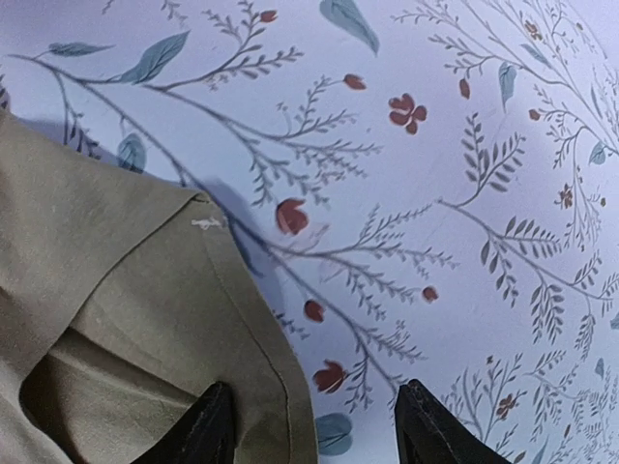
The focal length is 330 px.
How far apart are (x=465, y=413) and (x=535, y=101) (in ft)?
0.523

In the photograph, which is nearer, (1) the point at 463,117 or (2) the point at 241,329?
(2) the point at 241,329

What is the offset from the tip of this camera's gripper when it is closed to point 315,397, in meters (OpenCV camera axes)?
(0.000, 0.005, 0.009)

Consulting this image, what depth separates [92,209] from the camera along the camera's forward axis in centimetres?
8.8

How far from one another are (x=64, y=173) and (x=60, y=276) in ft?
0.110

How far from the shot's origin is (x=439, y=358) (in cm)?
11.5

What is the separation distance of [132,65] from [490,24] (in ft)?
0.567

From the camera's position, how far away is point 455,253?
11.8cm

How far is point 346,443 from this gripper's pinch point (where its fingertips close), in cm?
3.1

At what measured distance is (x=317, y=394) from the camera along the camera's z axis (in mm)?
102

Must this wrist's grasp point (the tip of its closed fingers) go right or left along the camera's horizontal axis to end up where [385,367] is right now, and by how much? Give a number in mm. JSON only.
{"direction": "right", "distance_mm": 25}

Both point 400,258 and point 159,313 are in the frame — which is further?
point 400,258

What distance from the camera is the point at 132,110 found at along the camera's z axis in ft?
0.303

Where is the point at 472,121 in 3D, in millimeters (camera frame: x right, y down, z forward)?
(69, -47, 125)

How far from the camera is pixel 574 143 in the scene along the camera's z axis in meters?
0.147

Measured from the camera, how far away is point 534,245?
0.430 ft

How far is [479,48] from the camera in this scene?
5.15 inches

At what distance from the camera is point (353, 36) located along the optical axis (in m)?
0.113

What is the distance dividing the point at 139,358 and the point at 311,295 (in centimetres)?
5.9

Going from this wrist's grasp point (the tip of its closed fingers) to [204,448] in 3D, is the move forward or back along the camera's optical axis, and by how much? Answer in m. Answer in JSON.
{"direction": "back", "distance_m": 0.023}

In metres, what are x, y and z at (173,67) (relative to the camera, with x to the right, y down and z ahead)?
(-0.047, -0.055, 0.096)

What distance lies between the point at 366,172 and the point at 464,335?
0.076 m

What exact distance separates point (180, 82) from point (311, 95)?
4.5 cm

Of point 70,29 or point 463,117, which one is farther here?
point 463,117

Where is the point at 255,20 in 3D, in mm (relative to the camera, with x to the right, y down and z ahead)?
(-21, -77, 104)
